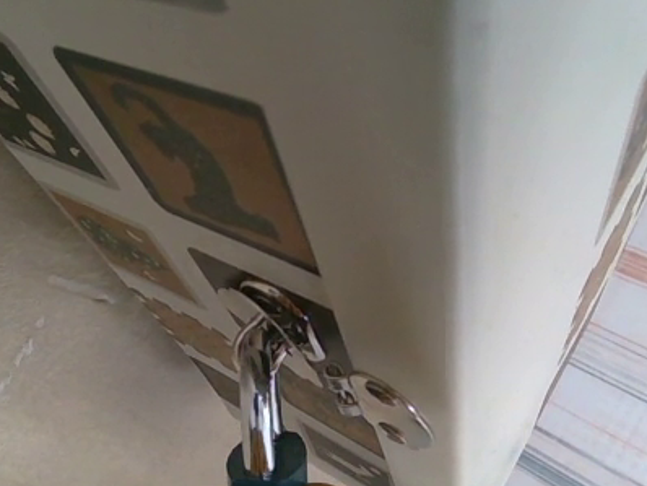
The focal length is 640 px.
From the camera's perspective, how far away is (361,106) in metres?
0.048

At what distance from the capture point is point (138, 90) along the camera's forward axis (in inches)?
2.45

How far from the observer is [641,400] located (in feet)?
2.081

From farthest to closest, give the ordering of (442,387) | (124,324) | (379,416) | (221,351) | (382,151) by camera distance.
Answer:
(124,324), (221,351), (379,416), (442,387), (382,151)

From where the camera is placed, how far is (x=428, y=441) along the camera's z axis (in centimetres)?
9.3

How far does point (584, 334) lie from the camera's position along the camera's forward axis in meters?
0.671

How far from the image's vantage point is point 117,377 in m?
0.173

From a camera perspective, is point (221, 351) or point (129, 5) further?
point (221, 351)

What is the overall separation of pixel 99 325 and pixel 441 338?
11.6 centimetres

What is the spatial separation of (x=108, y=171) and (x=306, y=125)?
0.041 meters

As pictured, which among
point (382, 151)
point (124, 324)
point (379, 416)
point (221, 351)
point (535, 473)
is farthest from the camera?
point (535, 473)

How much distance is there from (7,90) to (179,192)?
2.8 centimetres

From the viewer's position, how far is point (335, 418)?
0.113 metres

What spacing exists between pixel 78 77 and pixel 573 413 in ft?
2.192

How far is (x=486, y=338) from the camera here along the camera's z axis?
75 millimetres

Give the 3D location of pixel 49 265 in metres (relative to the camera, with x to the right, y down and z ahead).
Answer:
(-0.062, 0.005, 0.138)

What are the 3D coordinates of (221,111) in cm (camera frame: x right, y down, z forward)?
(-0.9, -1.2, 5.7)

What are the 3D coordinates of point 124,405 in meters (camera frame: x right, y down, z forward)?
(-0.059, 0.049, 0.182)

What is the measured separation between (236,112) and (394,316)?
0.028 metres

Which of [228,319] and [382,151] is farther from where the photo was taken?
[228,319]

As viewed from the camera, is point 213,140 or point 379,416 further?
point 379,416

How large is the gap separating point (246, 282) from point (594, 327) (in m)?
0.655

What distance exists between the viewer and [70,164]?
0.291 ft
